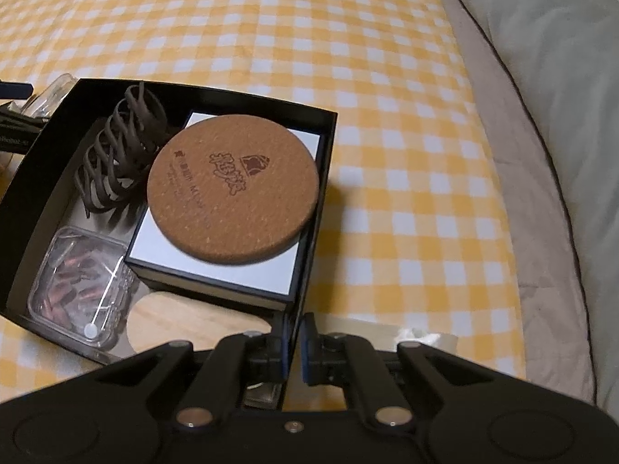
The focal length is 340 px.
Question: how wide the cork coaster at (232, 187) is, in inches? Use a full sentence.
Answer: The estimated width of the cork coaster at (232, 187) is 3.7 inches.

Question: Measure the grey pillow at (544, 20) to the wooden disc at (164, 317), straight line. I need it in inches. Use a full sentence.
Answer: A string stretched from the grey pillow at (544, 20) to the wooden disc at (164, 317) would measure 20.1 inches.

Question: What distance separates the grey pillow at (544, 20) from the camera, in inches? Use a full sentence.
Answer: The image puts the grey pillow at (544, 20) at a depth of 11.0 inches.

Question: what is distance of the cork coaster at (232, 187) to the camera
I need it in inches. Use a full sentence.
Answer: The distance from the camera to the cork coaster at (232, 187) is 7.0 inches.

